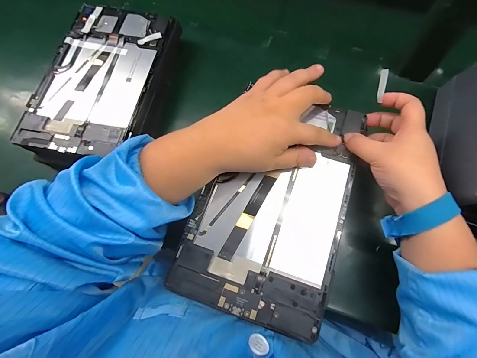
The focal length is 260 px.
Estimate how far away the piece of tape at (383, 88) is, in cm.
29.0
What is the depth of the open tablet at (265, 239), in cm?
27.4
